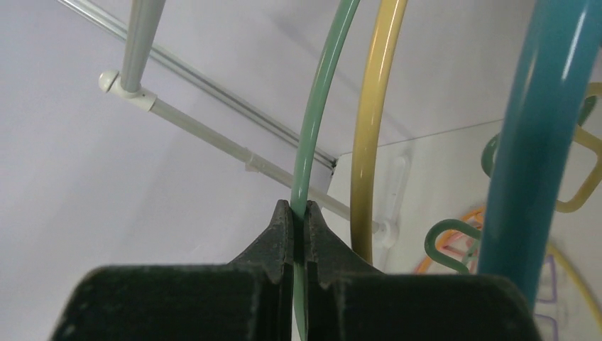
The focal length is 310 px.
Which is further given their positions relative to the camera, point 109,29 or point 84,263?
point 109,29

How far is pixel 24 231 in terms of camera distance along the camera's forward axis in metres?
0.61

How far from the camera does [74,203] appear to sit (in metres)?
0.65

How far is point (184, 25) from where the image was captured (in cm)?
65.3

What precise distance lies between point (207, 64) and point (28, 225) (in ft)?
1.68

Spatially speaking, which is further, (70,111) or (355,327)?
(70,111)

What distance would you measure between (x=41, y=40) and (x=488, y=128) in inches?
36.81

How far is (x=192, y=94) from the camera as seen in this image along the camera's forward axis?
80.9 cm

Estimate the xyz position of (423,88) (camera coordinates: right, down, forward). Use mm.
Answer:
(223, -153, 566)

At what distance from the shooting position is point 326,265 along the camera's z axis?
75 millimetres

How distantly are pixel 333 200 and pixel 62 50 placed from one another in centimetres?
67.4

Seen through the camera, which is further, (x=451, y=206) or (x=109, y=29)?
(x=109, y=29)

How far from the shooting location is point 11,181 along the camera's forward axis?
0.60 m

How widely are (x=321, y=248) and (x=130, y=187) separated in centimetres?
75.0

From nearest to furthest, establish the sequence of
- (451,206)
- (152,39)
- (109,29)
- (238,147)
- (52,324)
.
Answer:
(152,39)
(238,147)
(451,206)
(52,324)
(109,29)

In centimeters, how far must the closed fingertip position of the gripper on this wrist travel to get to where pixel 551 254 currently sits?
42.8

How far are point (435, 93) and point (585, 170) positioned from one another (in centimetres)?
25.2

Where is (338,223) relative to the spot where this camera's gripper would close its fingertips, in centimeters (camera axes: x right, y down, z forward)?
(9.5, 12.2, 65.7)

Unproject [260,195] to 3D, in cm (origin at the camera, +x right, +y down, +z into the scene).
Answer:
(-12.4, 7.3, 89.2)

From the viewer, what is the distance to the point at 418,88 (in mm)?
570

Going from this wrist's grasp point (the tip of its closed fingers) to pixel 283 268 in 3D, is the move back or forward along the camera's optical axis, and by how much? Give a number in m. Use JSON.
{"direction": "back", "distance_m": 0.076}

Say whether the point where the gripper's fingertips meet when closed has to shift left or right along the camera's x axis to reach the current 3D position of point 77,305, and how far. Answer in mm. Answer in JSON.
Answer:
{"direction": "left", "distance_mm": 22}

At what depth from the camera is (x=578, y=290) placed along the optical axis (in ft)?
1.21

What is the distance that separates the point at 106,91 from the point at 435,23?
1.494 feet

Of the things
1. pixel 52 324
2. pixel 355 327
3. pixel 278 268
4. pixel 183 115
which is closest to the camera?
pixel 355 327

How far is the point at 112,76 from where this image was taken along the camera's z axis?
370 mm

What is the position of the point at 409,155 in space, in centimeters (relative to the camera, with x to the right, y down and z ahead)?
(24.7, -3.6, 71.6)
